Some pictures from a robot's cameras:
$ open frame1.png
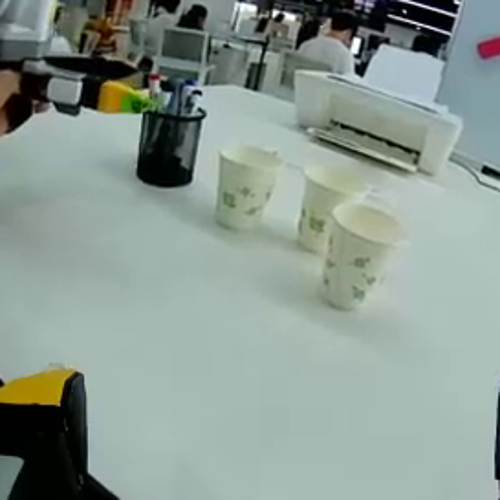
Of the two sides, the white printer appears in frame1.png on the right.
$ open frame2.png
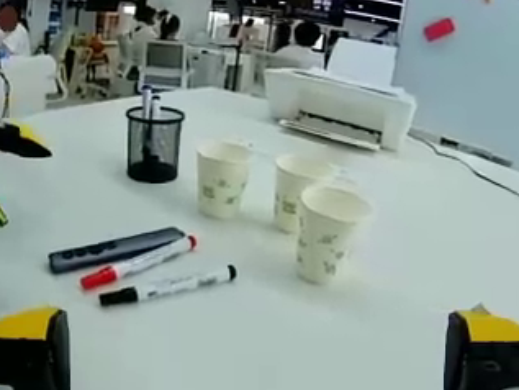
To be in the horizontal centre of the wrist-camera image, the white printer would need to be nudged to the left.
